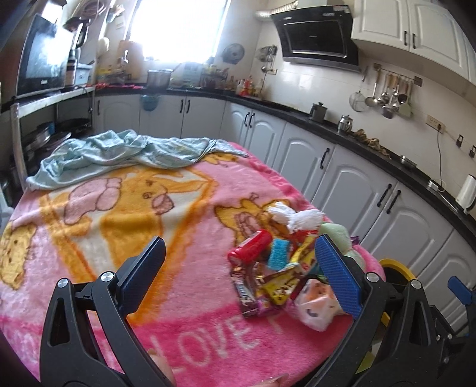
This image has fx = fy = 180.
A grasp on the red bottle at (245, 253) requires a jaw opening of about 3 cm.
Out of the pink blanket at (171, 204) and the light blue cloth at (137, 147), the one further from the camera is the light blue cloth.
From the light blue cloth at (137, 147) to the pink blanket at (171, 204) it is 26 cm.
